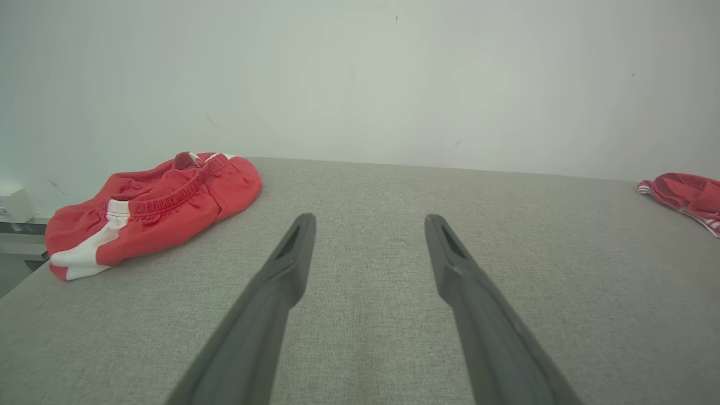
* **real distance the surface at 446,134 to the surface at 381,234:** 0.442 metres
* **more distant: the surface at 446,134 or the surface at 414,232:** the surface at 446,134
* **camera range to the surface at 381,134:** 0.646 metres
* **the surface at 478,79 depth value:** 0.594 metres
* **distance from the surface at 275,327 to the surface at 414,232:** 0.244 metres
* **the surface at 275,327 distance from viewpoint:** 0.071 metres
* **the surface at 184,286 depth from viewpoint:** 0.234 metres
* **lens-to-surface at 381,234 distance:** 0.294 metres
